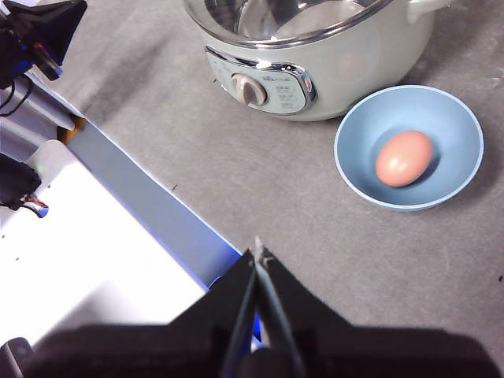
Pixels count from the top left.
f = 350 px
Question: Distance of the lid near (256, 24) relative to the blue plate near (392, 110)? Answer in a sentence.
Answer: My estimate is 18.6 centimeters.

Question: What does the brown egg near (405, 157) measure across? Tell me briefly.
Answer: 5.7 centimeters or so.

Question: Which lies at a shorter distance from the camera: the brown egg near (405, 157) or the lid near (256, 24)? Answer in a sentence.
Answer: The brown egg is the nearer one.

